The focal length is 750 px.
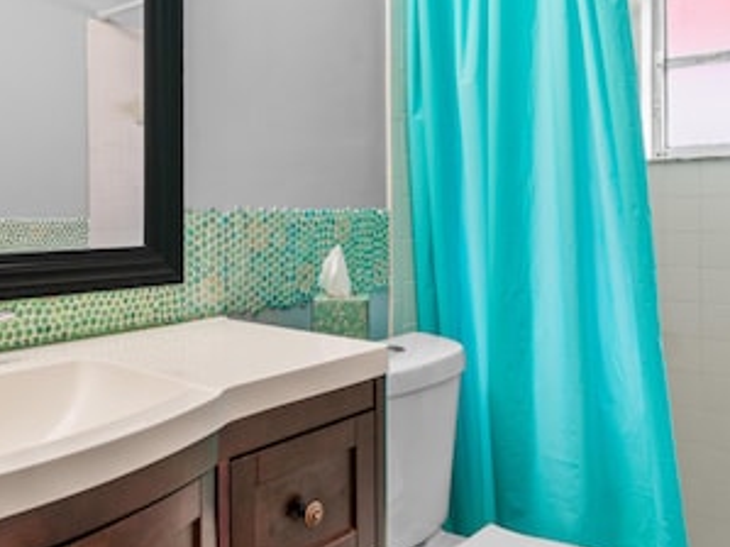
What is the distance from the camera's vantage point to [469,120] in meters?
1.76

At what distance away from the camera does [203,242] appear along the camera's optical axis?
144cm

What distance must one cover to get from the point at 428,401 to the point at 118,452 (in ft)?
3.00

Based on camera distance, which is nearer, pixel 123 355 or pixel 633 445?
pixel 123 355

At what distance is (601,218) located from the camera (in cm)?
160

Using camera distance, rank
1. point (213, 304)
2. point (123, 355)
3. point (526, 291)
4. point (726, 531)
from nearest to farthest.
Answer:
point (123, 355), point (213, 304), point (526, 291), point (726, 531)

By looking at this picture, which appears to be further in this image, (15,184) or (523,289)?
(523,289)

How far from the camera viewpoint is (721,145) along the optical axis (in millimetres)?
2341

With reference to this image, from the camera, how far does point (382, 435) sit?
1.21m

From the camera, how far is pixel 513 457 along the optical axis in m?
1.81

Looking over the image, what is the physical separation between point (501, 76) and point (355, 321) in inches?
25.6

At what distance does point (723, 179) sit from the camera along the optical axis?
7.34ft

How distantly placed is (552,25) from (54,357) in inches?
47.0

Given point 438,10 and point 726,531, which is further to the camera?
point 726,531

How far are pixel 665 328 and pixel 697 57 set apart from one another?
2.84 ft

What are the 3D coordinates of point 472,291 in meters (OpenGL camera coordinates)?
(0.25, -0.04, -1.81)

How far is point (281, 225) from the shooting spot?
1.60 m

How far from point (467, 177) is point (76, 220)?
908mm

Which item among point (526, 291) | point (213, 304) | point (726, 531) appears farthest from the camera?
point (726, 531)

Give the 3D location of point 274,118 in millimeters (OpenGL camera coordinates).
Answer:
(-194, 334, -1578)

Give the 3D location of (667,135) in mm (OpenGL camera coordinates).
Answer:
(985, 455, -2444)

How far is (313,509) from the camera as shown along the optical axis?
42.6 inches

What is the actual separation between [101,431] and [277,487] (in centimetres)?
35
